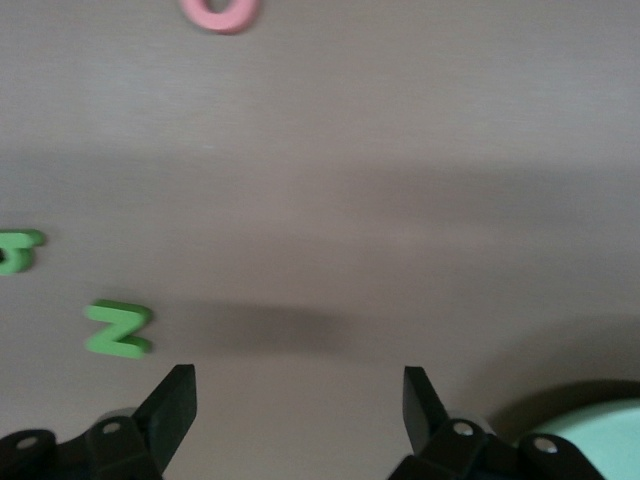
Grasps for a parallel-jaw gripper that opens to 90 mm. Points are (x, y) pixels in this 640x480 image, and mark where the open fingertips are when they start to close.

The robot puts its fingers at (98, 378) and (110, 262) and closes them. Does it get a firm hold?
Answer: Yes

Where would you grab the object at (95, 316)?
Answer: [[111, 363], [116, 285]]

